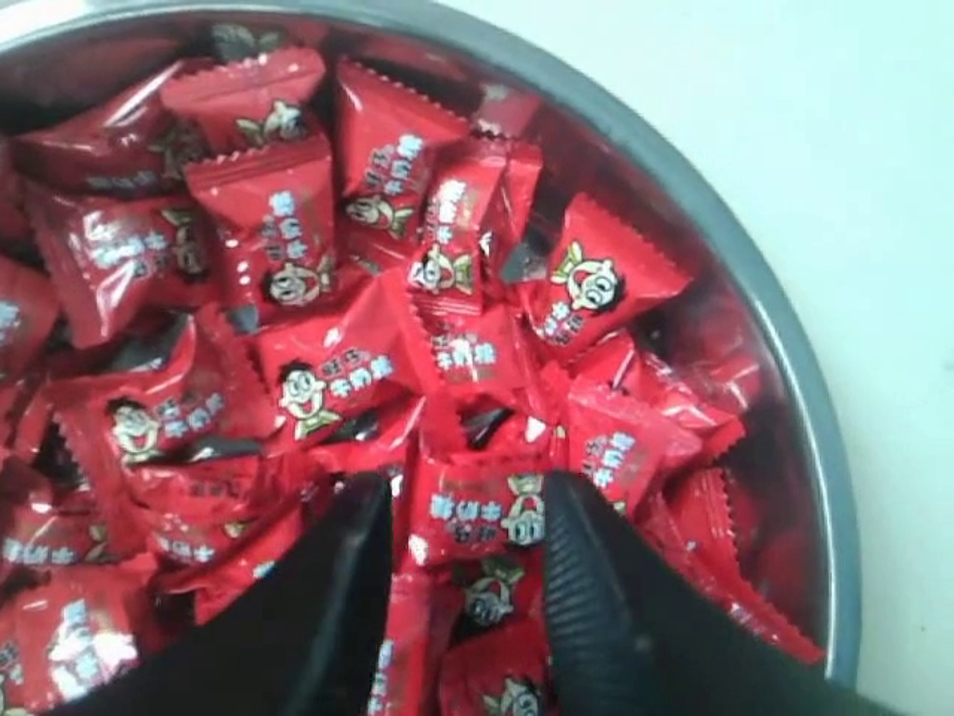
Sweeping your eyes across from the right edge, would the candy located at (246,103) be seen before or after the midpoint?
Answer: after
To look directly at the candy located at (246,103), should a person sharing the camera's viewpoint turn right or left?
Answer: left
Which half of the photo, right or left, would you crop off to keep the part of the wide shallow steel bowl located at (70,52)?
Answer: right
